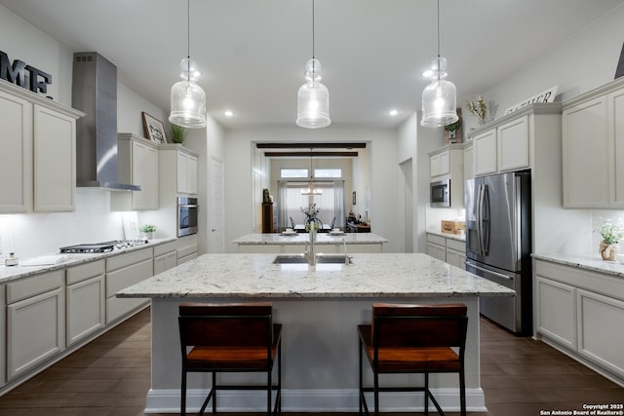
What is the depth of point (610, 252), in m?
2.584
